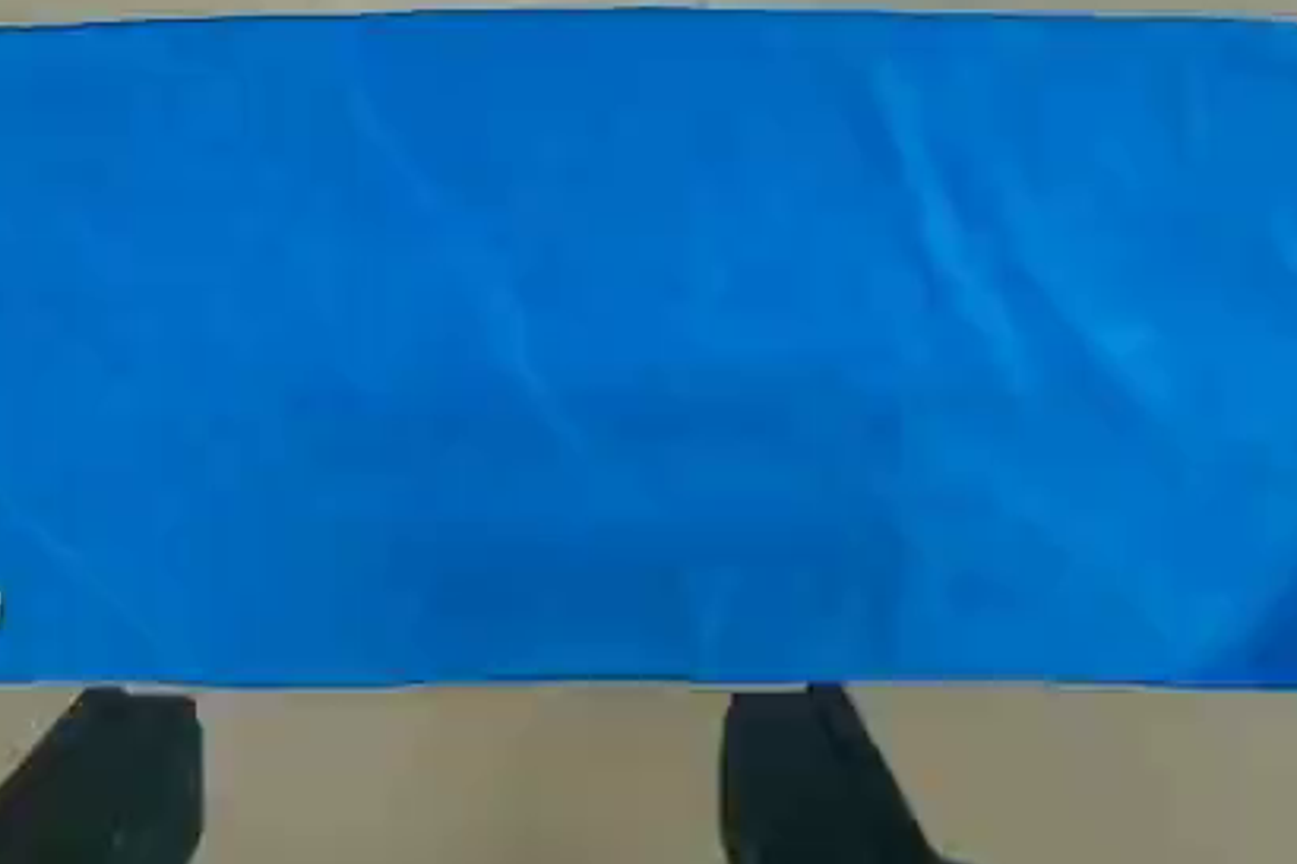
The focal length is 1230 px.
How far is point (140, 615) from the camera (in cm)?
64.0
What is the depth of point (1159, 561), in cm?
62.7
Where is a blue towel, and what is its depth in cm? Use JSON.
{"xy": [400, 346], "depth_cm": 61.7}
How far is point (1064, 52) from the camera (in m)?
0.594
